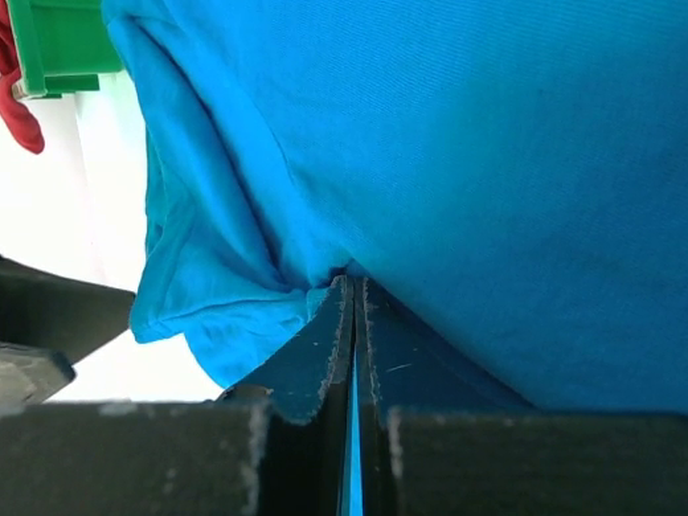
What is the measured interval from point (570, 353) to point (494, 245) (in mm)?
32

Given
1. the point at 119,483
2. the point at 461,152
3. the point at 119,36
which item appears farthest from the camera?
the point at 119,36

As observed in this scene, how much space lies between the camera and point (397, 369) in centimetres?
8.6

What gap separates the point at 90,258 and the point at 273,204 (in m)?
0.587

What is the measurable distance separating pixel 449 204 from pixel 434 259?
17 mm

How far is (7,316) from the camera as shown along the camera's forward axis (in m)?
0.263

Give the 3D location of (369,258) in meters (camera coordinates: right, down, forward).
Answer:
(0.008, -0.001, 0.161)

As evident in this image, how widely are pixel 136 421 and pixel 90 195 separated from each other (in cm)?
72.7

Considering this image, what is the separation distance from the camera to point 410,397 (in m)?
0.075

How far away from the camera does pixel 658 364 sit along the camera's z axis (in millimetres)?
100

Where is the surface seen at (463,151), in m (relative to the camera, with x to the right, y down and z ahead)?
(0.031, -0.028, 0.129)

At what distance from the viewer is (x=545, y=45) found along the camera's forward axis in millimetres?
106

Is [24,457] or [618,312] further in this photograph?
[618,312]

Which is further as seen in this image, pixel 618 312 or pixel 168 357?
pixel 168 357

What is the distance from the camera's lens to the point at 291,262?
0.208 meters

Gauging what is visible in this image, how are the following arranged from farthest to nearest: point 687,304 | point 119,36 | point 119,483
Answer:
point 119,36 > point 687,304 > point 119,483

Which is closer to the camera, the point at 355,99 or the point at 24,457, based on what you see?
the point at 24,457

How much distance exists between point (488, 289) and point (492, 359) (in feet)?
0.060

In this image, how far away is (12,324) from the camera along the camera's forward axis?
26.3cm

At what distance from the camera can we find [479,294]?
0.431 ft

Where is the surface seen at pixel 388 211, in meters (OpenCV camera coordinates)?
(0.013, -0.015, 0.153)

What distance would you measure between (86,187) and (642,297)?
28.56 inches

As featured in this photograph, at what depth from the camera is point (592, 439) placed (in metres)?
0.033
